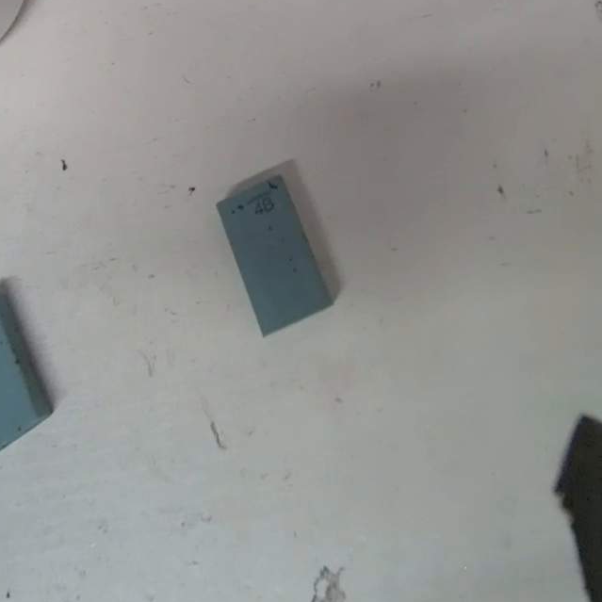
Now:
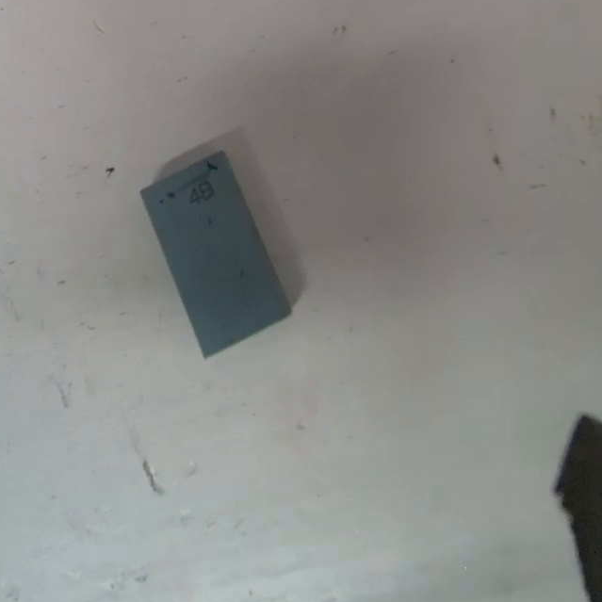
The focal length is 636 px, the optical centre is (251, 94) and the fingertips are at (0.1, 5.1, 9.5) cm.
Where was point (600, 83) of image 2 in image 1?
[584, 130]
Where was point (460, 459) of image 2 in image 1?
[470, 435]
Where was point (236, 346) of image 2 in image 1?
[289, 328]
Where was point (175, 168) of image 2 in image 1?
[243, 187]
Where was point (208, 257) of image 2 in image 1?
[268, 256]
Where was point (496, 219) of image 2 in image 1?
[501, 237]
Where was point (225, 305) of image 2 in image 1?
[280, 295]
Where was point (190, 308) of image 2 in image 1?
[252, 297]
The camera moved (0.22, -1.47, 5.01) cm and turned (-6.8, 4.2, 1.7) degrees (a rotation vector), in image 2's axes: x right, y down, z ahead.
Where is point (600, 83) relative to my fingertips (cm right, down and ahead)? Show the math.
In image 1: (584, 130)
Lens distortion: small
With the camera's turn undone = (584, 130) rotated by (6.8, -4.2, -1.7) degrees = (527, 46)
Parallax in x = 527 - 600 = -73 px
Pixels from centre = 527 - 251 = 276 px
Depth = (focal length * move right - pixels from centre * move ahead) / parallax = (636 * 0.22 - 276 * 5.01) / (-73) = (139.92 - 1382.76) / (-73) = -1242.84 / (-73) = 17.0 cm
Right of the camera = (x - centre x) * depth / focal length = (600 - 251) * 17.0 / 636 = 9.3 cm
Down from the camera = (y - centre y) * depth / focal length = (83 - 94) * 17.0 / 636 = -0.3 cm
From the fingertips = (right, down, depth) - fingertips = (9.3, -0.3, 17.0) - (0.1, 5.1, 9.5) = (9.2, -5.4, 7.5) cm
Between the fingers? no
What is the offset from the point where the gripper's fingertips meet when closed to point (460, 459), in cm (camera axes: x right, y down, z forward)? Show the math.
In image 1: (470, 435)
Lens distortion: small
With the camera's turn undone = (470, 435) rotated by (6.8, -4.2, -1.7) degrees = (417, 332)
Parallax in y = 332 - 459 = -127 px
Pixels from centre = 332 - 94 = 238 px
Depth = (focal length * move down - pixels from centre * move ahead) / parallax = (636 * (-1.47) - 238 * 5.01) / (-127) = (-934.92 - 1192.38) / (-127) = -2127.3 / (-127) = 16.8 cm
Right of the camera ~ 5.5 cm
Down from the camera ~ 9.1 cm
From the fingertips = (right, down, depth) - fingertips = (5.5, 9.1, 16.8) - (0.1, 5.1, 9.5) = (5.4, 4.0, 7.3) cm
Between the fingers? no
